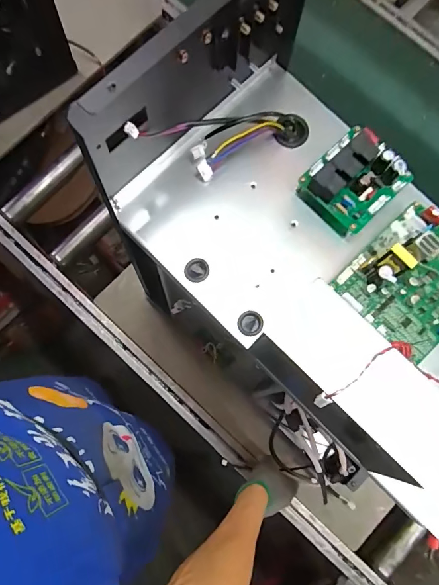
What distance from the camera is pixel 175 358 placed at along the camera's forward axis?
75.4 cm

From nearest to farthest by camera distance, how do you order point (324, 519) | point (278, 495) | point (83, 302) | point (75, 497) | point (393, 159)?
1. point (75, 497)
2. point (393, 159)
3. point (278, 495)
4. point (324, 519)
5. point (83, 302)

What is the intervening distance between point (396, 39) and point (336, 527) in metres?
1.158

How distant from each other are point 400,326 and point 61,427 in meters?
0.410

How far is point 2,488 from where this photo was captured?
0.226 meters

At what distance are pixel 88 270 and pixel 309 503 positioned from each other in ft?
3.624

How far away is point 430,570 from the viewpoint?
3.318ft

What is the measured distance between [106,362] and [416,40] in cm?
126.8

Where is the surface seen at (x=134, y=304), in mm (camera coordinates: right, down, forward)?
(-179, 39, 763)

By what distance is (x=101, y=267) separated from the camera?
55.81 inches

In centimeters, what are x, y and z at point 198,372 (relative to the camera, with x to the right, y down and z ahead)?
(-4.8, 17.7, 74.5)

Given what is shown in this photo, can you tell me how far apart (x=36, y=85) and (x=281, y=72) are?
568mm

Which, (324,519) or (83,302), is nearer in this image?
(324,519)

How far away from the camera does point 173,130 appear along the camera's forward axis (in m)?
0.442

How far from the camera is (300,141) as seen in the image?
1.686 feet

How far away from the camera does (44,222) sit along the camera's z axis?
1.057 meters

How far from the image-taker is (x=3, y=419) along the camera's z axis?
1.041 feet

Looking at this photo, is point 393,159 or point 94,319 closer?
point 393,159

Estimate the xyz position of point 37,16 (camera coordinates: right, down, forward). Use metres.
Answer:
(-0.332, -0.469, 0.763)

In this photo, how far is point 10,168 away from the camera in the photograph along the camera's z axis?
101.5 centimetres

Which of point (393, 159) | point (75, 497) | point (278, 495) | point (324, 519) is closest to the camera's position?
point (75, 497)

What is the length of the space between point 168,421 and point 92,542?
1068 millimetres

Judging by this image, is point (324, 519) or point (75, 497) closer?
point (75, 497)
